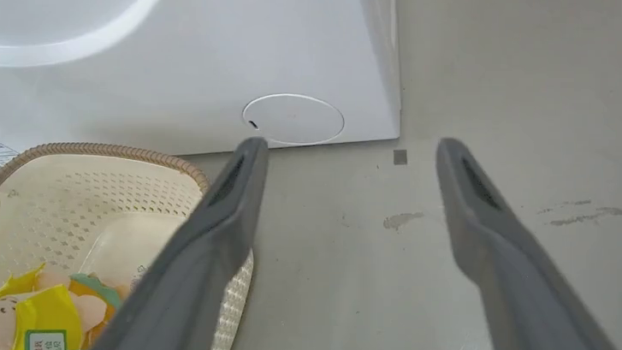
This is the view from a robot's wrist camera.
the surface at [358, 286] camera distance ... 47.0 cm
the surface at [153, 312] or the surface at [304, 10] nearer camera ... the surface at [153, 312]
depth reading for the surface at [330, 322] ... 46.5 cm
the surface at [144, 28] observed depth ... 34.9 cm
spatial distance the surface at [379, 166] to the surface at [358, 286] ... 14.5 cm
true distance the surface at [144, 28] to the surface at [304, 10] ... 13.9 cm
